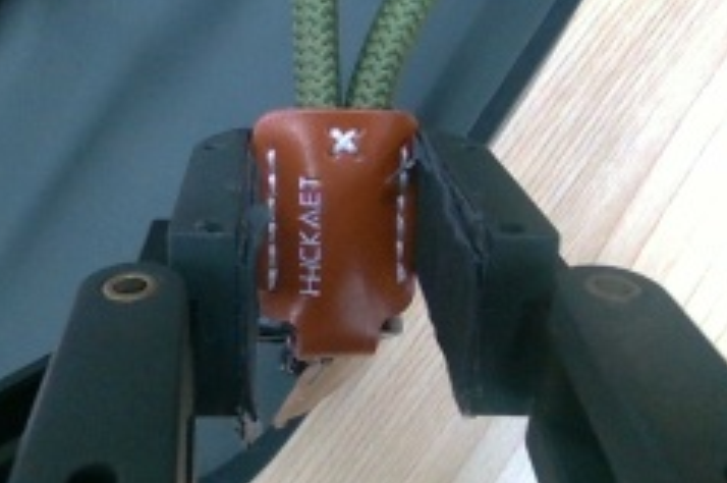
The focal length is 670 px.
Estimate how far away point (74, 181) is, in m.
0.214
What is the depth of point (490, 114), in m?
0.201
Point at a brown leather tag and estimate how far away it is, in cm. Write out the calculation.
Position in the image: (334, 279)
Opposite edges: (334, 111), (334, 353)
Size in the image = 353 - 111 = 242 px
Actual size ~ 3.6 cm
Distance from the camera = focal length * actual size / size in the image = 670 * 3.6 / 242 = 10.0 cm
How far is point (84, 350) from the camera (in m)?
0.066
